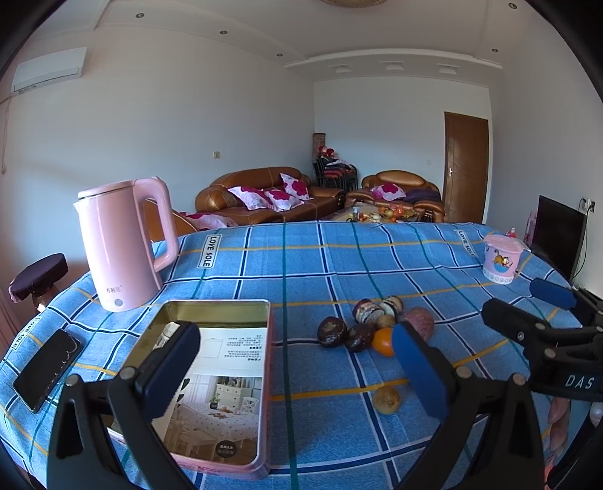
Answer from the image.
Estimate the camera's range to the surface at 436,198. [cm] 305.3 cm
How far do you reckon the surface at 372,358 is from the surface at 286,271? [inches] 9.1 in
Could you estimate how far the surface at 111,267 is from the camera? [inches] 11.5 in
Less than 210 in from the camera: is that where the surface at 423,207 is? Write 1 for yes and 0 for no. 1
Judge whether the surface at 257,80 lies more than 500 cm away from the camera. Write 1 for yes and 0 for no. 0
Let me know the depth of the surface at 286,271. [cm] 42.2 cm
